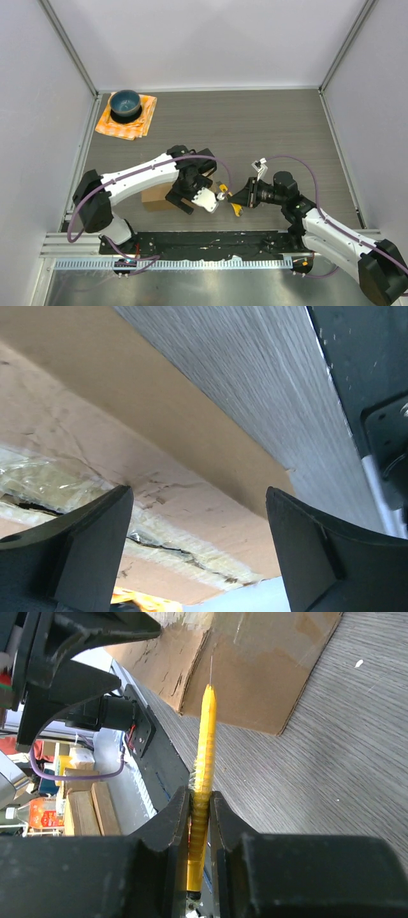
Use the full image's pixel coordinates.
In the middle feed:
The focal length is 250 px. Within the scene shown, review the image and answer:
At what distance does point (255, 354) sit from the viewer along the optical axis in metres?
0.195

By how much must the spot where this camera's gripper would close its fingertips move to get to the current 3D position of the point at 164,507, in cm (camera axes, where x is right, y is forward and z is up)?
(-2.1, 0.6, -1.1)

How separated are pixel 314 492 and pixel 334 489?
0.088ft

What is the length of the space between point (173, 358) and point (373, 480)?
0.291 metres

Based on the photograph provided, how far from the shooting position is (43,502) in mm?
145

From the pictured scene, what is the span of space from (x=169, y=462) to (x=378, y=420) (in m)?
0.226

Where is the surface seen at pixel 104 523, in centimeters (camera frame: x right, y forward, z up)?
(-4.3, 10.6, -2.7)

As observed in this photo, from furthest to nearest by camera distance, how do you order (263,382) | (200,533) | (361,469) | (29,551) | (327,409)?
(361,469), (327,409), (263,382), (200,533), (29,551)

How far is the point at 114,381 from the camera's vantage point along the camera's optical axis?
0.119m

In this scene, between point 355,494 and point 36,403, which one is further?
point 355,494

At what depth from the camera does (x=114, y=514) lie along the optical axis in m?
0.119

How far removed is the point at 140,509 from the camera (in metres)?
0.156

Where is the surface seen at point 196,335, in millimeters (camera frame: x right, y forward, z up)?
(-6, 183, 92)

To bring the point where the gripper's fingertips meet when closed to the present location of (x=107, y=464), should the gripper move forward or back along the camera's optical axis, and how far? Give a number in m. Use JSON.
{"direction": "back", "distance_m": 0.021}

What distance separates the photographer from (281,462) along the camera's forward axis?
284mm

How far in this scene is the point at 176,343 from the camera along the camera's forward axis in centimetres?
18.6

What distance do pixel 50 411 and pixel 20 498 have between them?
71mm

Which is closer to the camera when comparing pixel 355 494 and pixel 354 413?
pixel 354 413

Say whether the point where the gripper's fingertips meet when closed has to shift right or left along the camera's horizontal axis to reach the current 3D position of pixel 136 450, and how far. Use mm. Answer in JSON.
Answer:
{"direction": "left", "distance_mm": 30}

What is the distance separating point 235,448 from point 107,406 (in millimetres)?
117

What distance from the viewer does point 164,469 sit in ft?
0.431

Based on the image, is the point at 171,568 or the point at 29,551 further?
the point at 171,568

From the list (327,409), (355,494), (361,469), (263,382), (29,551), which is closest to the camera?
(29,551)

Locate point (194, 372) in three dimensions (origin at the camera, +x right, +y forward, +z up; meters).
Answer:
(-0.008, 0.202, 0.071)

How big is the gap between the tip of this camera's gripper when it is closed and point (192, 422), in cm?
4.6

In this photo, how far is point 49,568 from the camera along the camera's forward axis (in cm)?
6.8

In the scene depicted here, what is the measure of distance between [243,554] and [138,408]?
0.152 m
